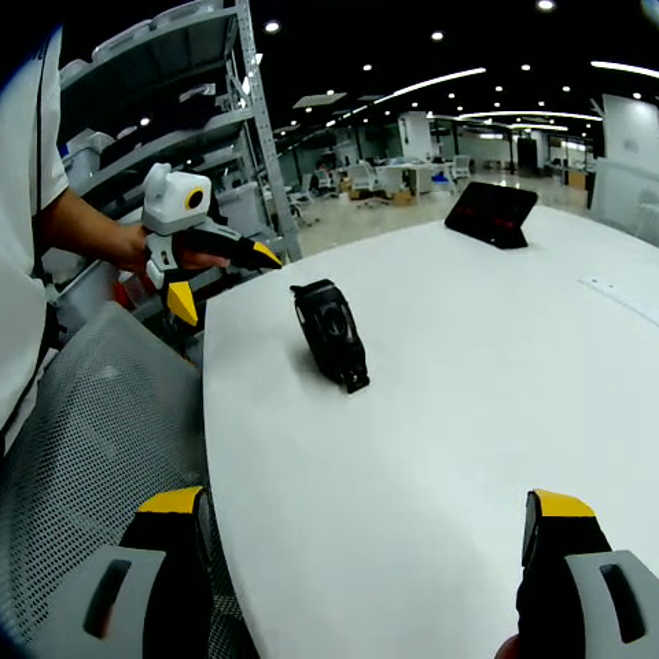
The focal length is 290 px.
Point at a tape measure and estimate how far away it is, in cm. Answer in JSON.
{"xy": [328, 330], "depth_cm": 26.8}
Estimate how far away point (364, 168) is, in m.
4.413
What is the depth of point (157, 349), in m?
0.300
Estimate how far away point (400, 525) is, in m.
0.164
